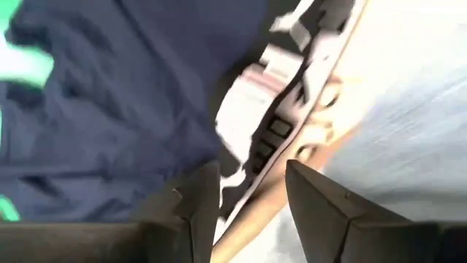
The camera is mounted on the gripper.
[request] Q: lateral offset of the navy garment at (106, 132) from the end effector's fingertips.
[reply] 12.1cm left
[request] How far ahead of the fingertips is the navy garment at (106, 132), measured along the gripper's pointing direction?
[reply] Roughly 9.4cm
